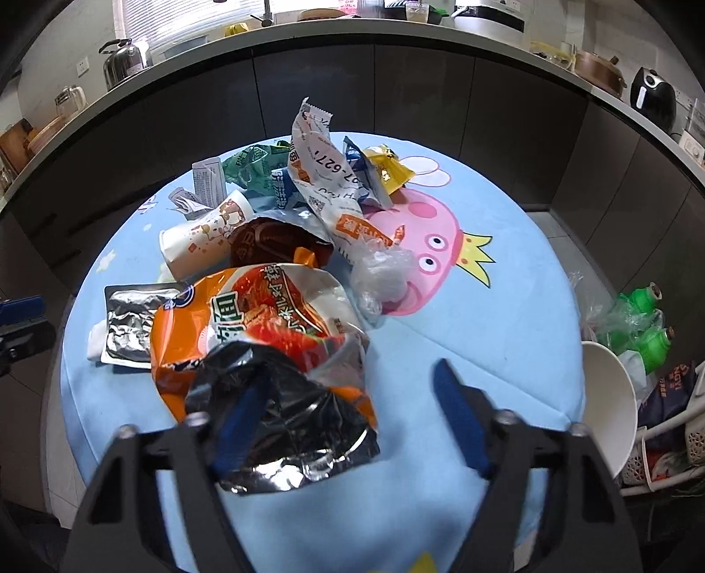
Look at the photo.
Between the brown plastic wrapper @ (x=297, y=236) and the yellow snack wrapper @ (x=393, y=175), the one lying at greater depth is the yellow snack wrapper.
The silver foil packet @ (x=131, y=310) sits 6.4 inches from the camera.
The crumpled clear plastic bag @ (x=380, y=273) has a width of 1.5 inches.
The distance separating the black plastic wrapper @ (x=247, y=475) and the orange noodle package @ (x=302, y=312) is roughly 4.3 inches.
